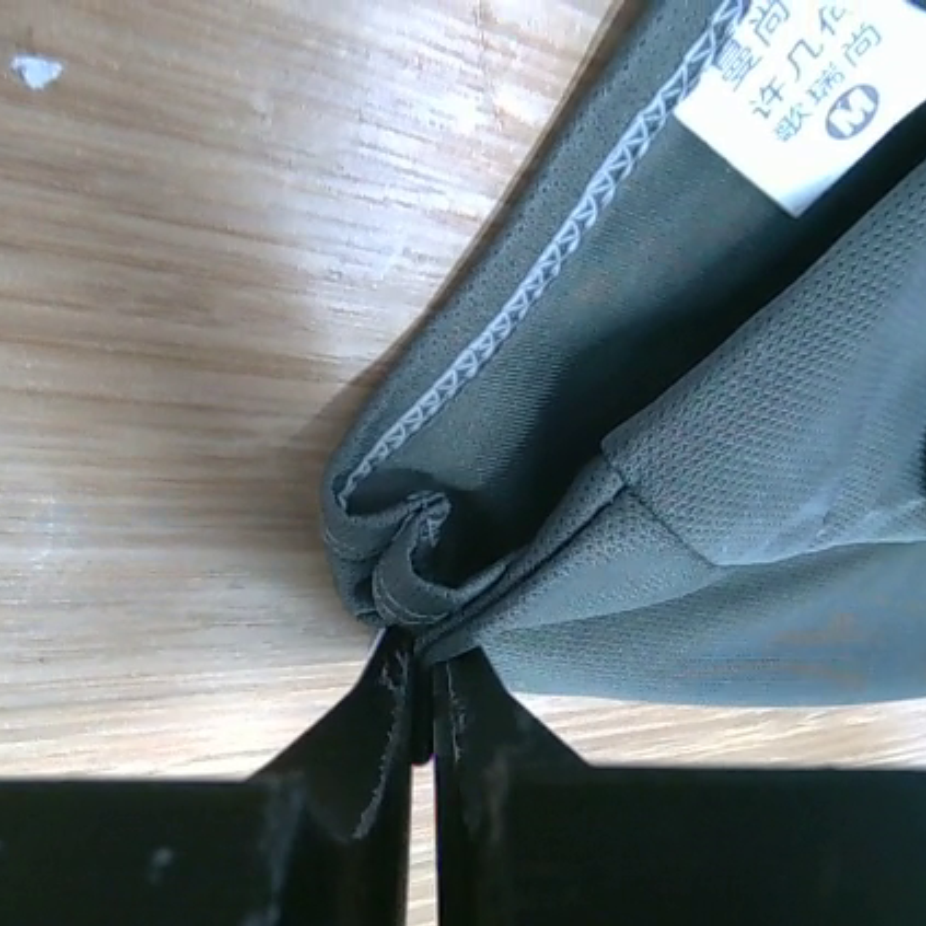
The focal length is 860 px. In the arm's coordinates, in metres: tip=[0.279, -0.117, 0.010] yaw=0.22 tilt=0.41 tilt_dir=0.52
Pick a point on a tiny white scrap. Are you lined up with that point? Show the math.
Tiny white scrap: pixel (36, 71)
Going straight down, the gripper lands at: (424, 626)
Error right in the image: about -0.037 m
Error up in the image: about 0.093 m
Image right, in the arm's axes = (cos(yaw), sin(yaw)) = (cos(0.22), sin(0.22)) = (0.976, 0.218)
Image up, in the arm's axes = (-sin(yaw), cos(yaw)) = (-0.218, 0.976)
Move = error right * image right + error up * image up = -0.037 * (0.976, 0.218) + 0.093 * (-0.218, 0.976) = (-0.056, 0.083) m
New position = tip + move = (0.279, -0.117) + (-0.056, 0.083) = (0.223, -0.034) m
Distance to move = sqrt((-0.056)^2 + 0.083^2) = 0.100 m
Lined up (within 0.02 m)? 0.100 >= 0.02, so no
